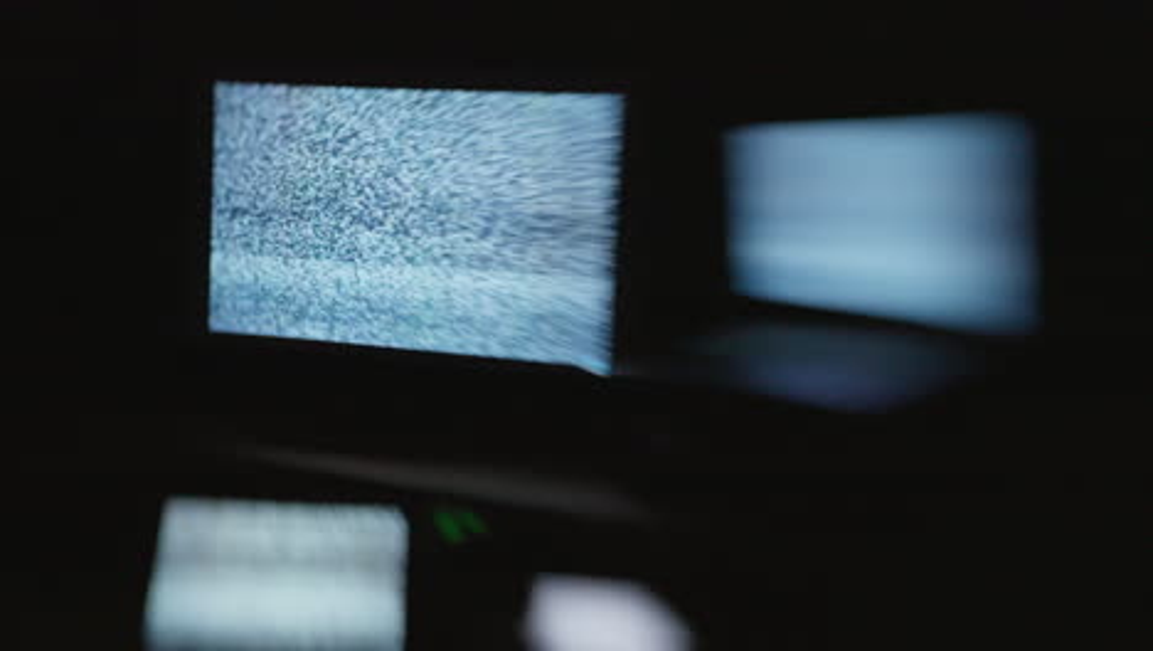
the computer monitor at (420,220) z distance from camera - 1.7 m
